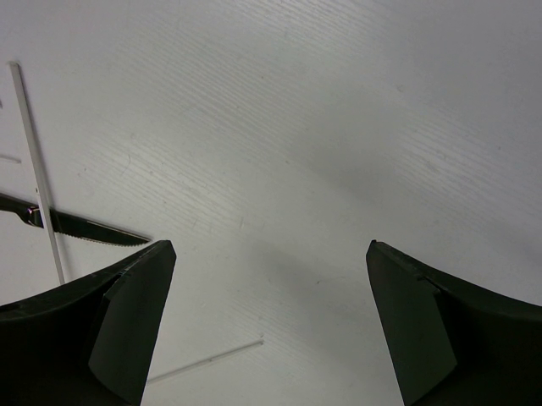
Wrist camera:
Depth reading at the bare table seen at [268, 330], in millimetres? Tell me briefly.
Roughly 265 mm from the viewpoint.
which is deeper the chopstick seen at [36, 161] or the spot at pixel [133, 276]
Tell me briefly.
The chopstick seen at [36, 161], by depth.
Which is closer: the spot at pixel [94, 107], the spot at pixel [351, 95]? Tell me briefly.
Going with the spot at pixel [351, 95].
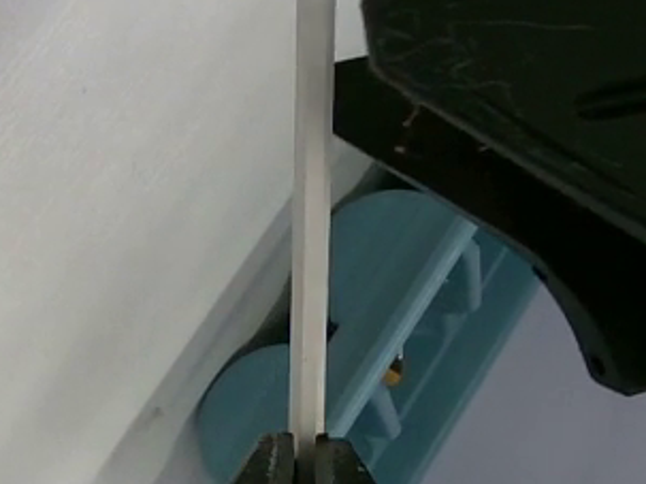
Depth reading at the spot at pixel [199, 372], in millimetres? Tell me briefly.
Roughly 485 mm from the viewpoint.
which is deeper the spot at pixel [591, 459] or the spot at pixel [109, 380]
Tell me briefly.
The spot at pixel [591, 459], by depth.
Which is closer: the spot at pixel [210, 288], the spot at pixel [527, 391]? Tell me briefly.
Going with the spot at pixel [210, 288].
